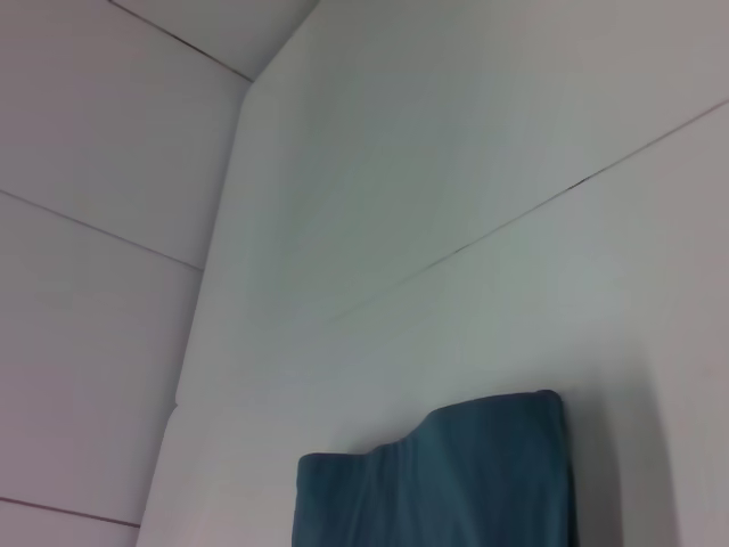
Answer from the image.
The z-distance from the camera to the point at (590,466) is 356 millimeters.
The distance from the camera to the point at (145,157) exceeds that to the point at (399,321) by 518 millimeters.
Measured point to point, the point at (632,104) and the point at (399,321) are 235 millimeters apart.
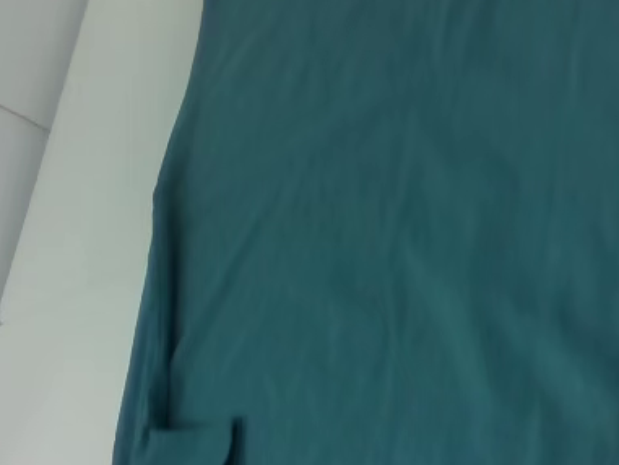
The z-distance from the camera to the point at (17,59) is 1017 millimeters.
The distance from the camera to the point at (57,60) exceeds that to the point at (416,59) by 516 millimeters.
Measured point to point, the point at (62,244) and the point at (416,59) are 435 millimeters apart.
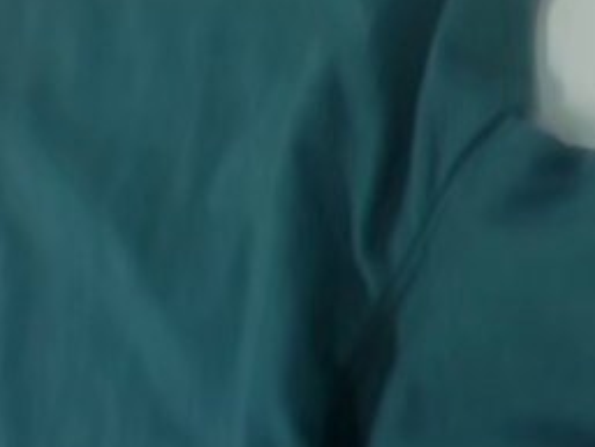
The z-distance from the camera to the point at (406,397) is 266 millimeters.
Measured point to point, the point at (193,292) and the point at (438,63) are 74 millimeters apart.
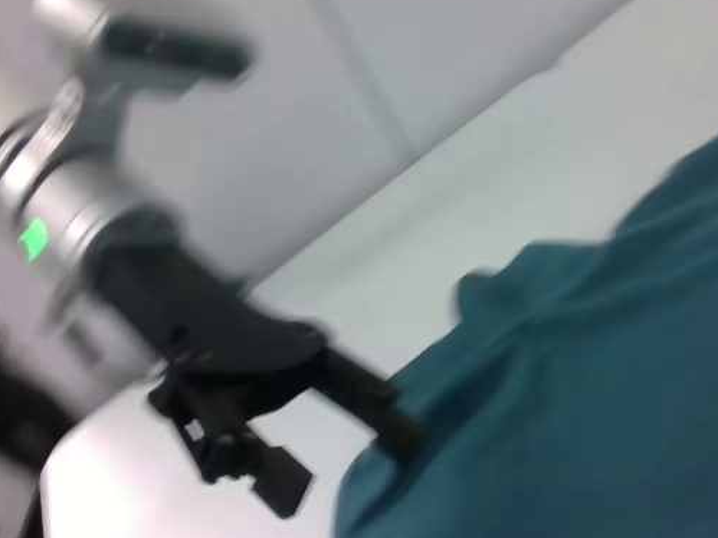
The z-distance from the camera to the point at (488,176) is 734 millimeters.
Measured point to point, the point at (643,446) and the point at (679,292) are 99 millimeters apart.
